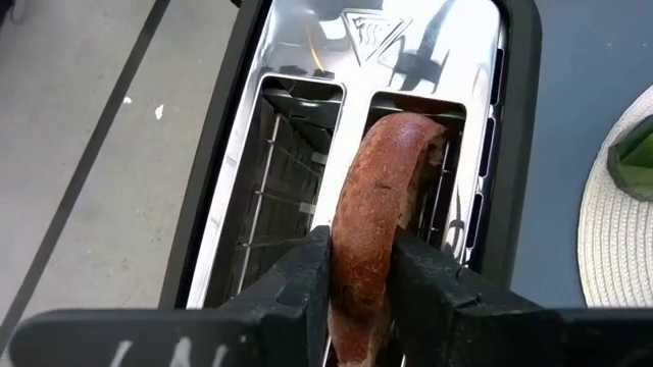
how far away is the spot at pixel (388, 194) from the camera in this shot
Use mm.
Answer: 89
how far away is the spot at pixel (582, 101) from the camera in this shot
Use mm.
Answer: 268
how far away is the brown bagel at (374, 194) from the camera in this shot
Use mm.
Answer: 89
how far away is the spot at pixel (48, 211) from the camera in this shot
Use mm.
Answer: 1310
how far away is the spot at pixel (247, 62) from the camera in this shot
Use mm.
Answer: 141
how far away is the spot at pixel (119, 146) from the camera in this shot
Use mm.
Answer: 1280
